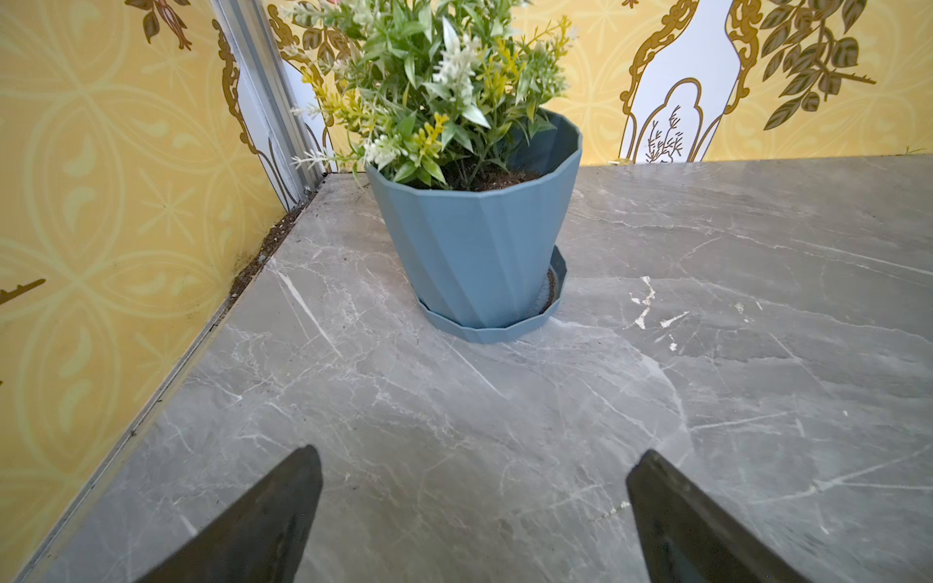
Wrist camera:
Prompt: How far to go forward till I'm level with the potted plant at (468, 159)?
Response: 136 mm

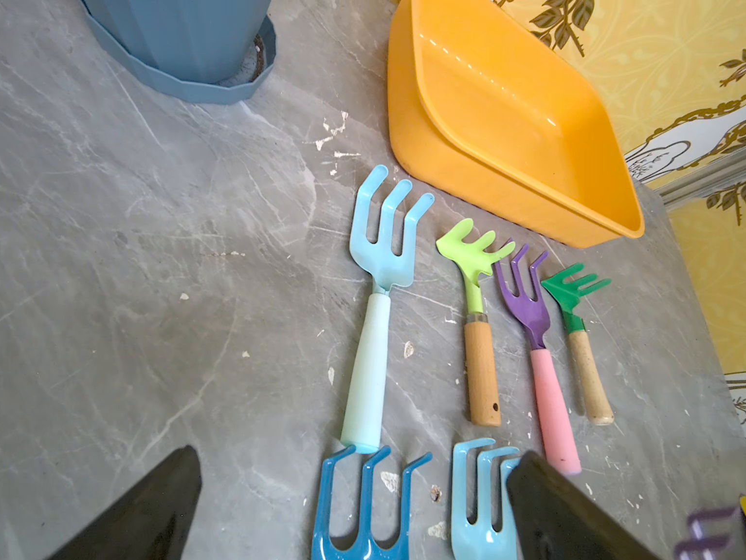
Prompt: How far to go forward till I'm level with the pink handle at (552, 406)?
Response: 158 mm

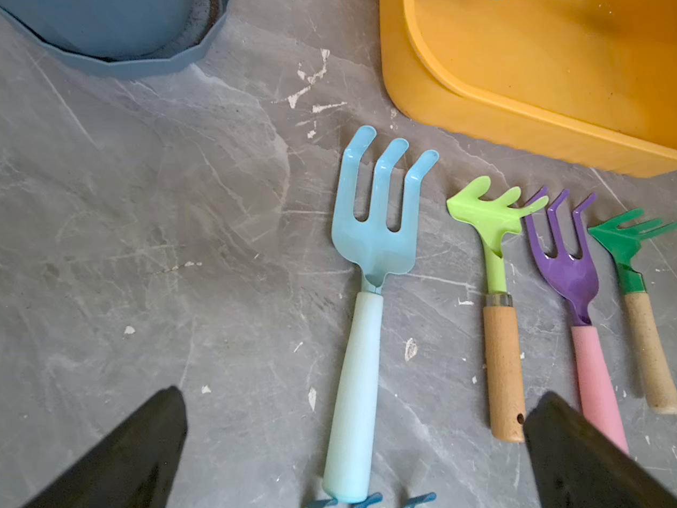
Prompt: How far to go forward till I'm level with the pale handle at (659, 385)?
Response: 133 mm

